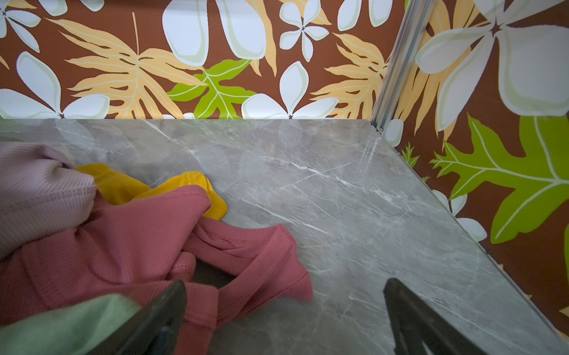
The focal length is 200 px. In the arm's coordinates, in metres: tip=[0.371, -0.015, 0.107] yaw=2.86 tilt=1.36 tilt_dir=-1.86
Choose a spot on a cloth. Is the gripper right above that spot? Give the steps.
Cloth: at (66, 330)
Where the gripper would land: (276, 350)
Error right in the picture ≈ -0.085 m
Error up in the picture ≈ -0.016 m (measured in the arm's xy plane; from this camera angle, the point appears above the landing spot)
Picture right, in the arm's axes = (cos(yaw), sin(yaw)) = (cos(2.86), sin(2.86)) = (-0.961, 0.278)
Picture up, in the arm's axes = (-sin(yaw), cos(yaw)) = (-0.278, -0.961)
Move = error right · picture right + error up · picture up = -0.085 · (-0.961, 0.278) + (-0.016) · (-0.278, -0.961) = (0.086, -0.008) m
New position = tip + move = (0.371, -0.015) + (0.086, -0.008) = (0.457, -0.023) m
Distance to move = √(0.086² + (-0.008)²) = 0.086 m
Lined up (within 0.02 m)? 0.086 ≥ 0.02, so no
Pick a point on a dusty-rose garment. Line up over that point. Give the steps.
Dusty-rose garment: at (137, 245)
Where the gripper would land: (276, 350)
Error right in the picture ≈ -0.097 m
Error up in the picture ≈ 0.036 m
Picture right, in the arm's axes = (cos(yaw), sin(yaw)) = (cos(2.86), sin(2.86)) = (-0.961, 0.278)
Picture up, in the arm's axes = (-sin(yaw), cos(yaw)) = (-0.278, -0.961)
Move = error right · picture right + error up · picture up = -0.097 · (-0.961, 0.278) + 0.036 · (-0.278, -0.961) = (0.083, -0.062) m
New position = tip + move = (0.371, -0.015) + (0.083, -0.062) = (0.454, -0.077) m
Distance to move = √(0.083² + (-0.062)²) = 0.104 m
Lined up before moving (within 0.02 m)? 0.104 ≥ 0.02, so no
